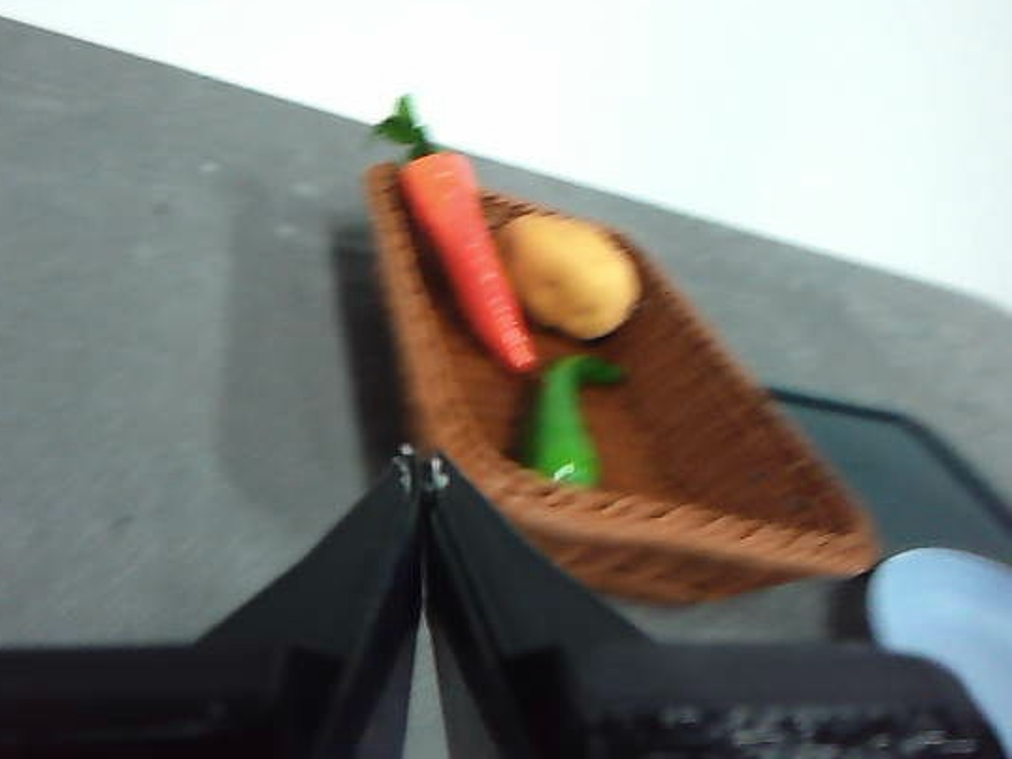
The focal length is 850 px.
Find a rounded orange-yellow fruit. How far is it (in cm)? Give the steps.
Location: (568, 274)
Edges: (554, 216), (595, 337)
Size in the image = sqrt((595 - 554)^2 + (337 - 216)^2) = 128 px
Physical size: about 7.5 cm
Depth = focal length * physical size / size in the image = 850 * 7.5 / 128 = 49.8 cm
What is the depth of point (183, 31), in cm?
70.1
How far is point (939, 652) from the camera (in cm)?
39.9
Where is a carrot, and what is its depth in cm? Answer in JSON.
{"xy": [466, 251], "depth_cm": 46.4}
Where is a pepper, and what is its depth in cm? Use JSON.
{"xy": [560, 419], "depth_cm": 37.5}
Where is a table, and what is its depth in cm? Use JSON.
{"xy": [51, 289], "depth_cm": 38.6}
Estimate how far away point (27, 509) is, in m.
0.28
